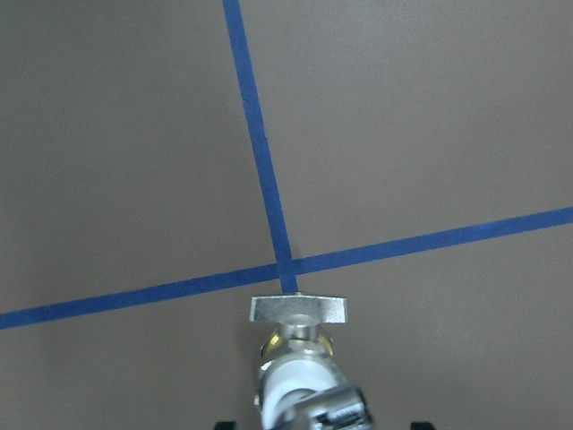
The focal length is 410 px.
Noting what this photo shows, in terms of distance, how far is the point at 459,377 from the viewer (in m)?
0.265

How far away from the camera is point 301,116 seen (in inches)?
10.31

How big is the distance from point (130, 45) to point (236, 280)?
16.3cm

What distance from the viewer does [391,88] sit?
26.1cm

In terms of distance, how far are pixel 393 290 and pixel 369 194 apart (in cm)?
6.3

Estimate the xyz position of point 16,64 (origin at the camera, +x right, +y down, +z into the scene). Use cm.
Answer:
(-17.1, -9.5, 26.2)

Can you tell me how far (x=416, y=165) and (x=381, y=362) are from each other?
127 millimetres

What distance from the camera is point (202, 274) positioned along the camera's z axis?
10.41 inches

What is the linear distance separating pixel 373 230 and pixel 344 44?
0.390ft

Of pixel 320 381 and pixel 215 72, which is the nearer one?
pixel 320 381

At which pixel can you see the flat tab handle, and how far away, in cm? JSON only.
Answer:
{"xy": [298, 309], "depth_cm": 21.3}

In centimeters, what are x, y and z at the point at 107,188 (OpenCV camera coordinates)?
(-11.3, -1.6, 26.3)

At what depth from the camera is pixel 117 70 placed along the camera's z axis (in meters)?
0.262

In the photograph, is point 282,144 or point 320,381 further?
point 282,144

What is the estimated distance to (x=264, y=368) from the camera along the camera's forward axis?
19.6cm

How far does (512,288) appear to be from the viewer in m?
0.264

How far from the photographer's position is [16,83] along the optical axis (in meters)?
0.262
